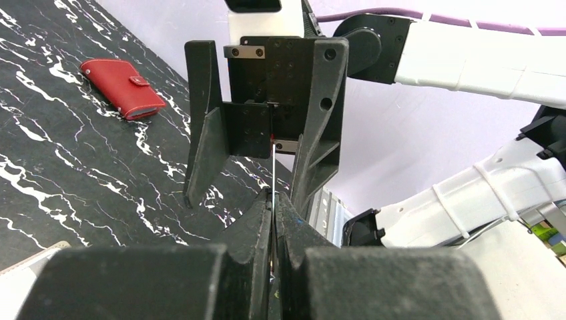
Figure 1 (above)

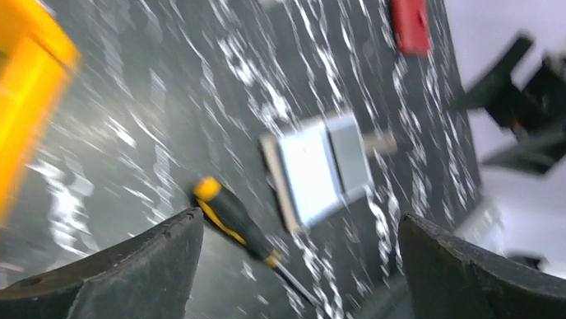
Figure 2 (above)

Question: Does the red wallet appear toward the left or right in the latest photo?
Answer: Right

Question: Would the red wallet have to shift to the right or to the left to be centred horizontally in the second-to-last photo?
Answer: Right

